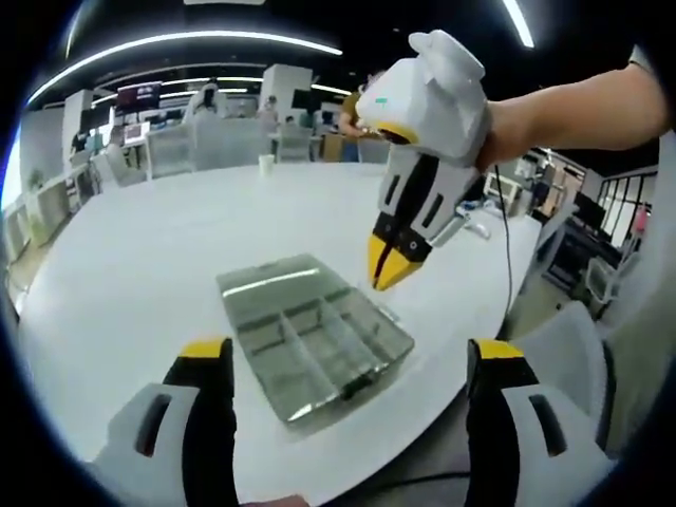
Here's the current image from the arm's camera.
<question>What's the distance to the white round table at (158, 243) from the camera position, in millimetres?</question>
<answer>360 millimetres</answer>
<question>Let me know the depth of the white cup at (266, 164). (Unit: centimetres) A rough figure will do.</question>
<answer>86 centimetres</answer>
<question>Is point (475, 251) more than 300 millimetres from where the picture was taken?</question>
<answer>yep</answer>
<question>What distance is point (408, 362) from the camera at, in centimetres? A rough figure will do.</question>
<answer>25 centimetres</answer>
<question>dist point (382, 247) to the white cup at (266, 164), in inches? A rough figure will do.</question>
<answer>33 inches</answer>
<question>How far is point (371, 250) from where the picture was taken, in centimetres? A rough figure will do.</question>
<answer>20 centimetres</answer>
